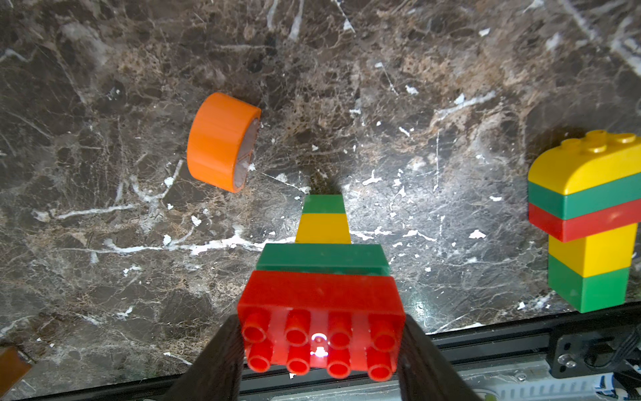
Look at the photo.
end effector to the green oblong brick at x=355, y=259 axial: 0.9in
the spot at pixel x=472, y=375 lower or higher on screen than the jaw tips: lower
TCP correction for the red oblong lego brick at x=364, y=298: right by 0.7in, up by 0.7in
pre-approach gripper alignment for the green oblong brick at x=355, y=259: right by 0.7in, up by 0.6in
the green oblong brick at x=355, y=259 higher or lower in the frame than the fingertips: higher
